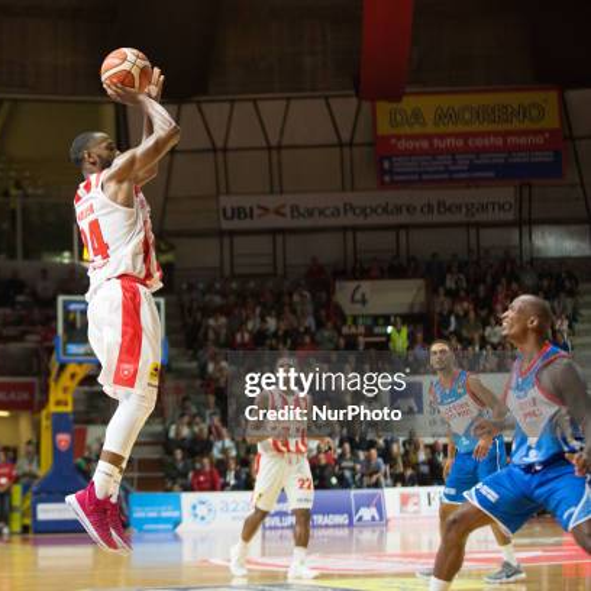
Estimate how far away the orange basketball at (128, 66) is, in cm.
744.1
